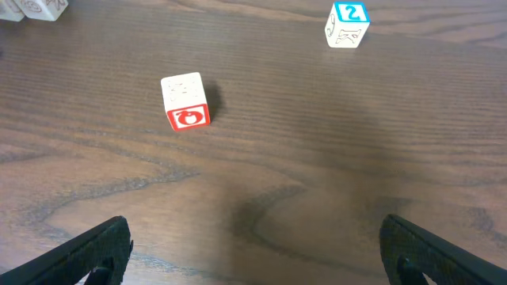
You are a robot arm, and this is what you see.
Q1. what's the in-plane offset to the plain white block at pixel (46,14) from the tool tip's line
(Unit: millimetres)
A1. Approximately 202 millimetres left and 81 millimetres up.

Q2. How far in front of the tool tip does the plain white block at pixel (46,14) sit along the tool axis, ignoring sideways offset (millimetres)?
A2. Roughly 205 millimetres.

